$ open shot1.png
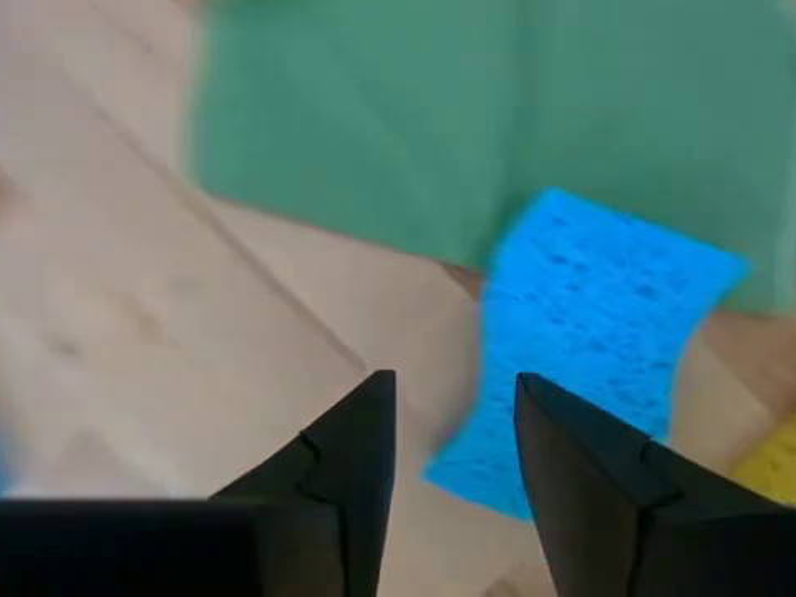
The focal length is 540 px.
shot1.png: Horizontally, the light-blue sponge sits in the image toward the right.
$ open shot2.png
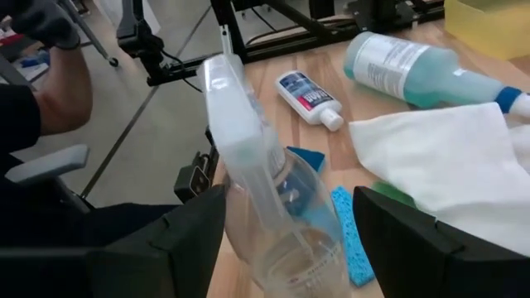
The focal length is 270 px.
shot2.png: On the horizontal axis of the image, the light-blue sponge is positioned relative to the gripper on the right.
